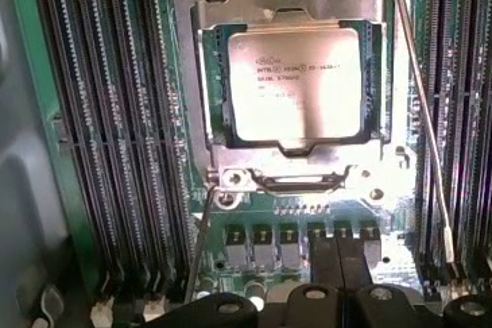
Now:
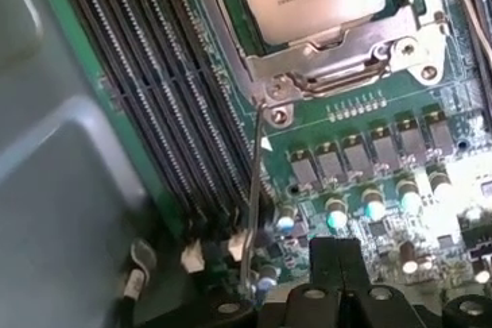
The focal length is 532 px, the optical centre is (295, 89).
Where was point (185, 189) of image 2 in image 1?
[111, 242]
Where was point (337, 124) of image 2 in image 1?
[279, 218]
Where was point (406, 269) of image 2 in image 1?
out of view
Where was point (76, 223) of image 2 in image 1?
out of view
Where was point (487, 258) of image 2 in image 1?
out of view
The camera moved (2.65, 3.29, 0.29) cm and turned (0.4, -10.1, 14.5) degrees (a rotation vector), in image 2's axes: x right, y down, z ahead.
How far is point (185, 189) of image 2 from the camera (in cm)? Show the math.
In image 1: (111, 242)
Lens distortion: small
Without the rotation = (111, 242) rotated by (-0.4, 10.1, -14.5) degrees = (252, 269)
Parallax in y = 269 − 189 = 80 px
Pixels from centre = 269 − 89 = 180 px
Depth = (focal length × move down − pixels from centre × move ahead) ÷ parallax = (532 × 3.29 − 180 × 0.29) ÷ 80 = (1750.28 − 52.2) ÷ 80 = 1698.08 ÷ 80 = 21.2 cm
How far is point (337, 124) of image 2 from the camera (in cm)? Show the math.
In image 1: (279, 218)
Lens distortion: small
Without the rotation = (279, 218) rotated by (-0.4, 10.1, -14.5) degrees = (406, 212)
Parallax in y = 212 − 124 = 88 px
Pixels from centre = 212 − 89 = 123 px
Depth = (focal length × move down − pixels from centre × move ahead) ÷ parallax = (532 × 3.29 − 123 × 0.29) ÷ 88 = (1750.28 − 35.67) ÷ 88 = 1714.61 ÷ 88 = 19.5 cm
